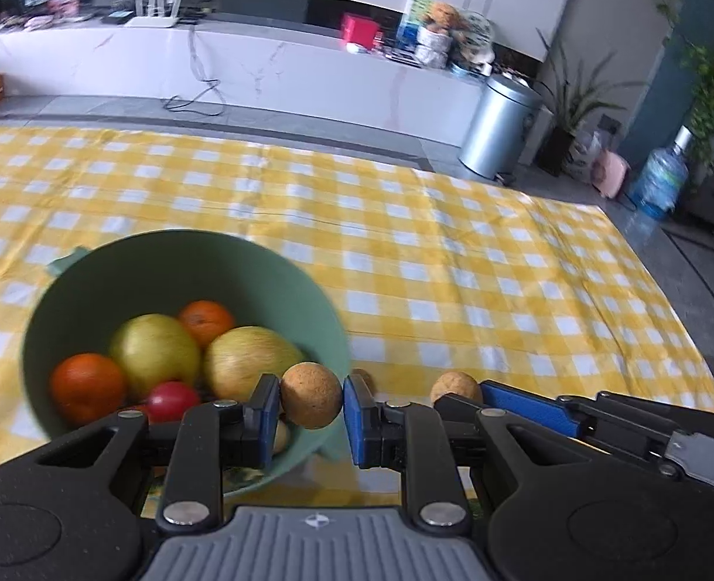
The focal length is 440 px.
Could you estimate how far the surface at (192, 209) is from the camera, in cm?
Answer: About 44.5 cm
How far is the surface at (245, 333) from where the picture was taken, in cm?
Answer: About 27.5 cm
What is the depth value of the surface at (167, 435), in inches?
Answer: About 3.5 in
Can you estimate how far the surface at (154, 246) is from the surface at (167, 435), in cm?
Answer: About 23.4 cm
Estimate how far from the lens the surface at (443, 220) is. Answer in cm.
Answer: About 56.0 cm
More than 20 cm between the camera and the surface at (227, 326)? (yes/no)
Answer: Yes
